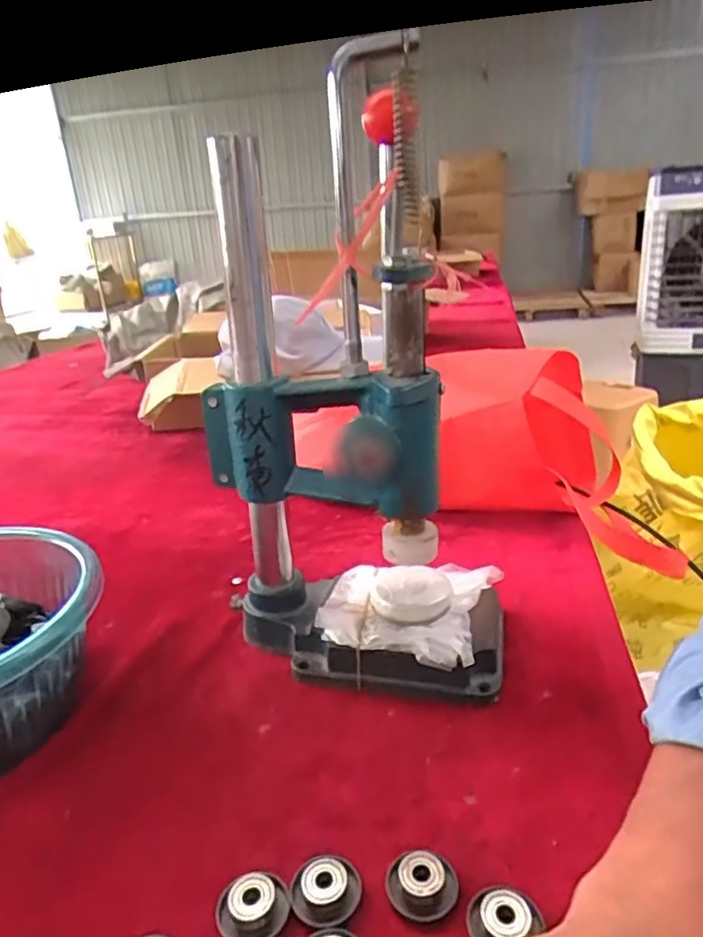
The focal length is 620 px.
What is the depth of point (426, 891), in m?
0.294
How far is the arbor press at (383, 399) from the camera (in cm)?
41.7
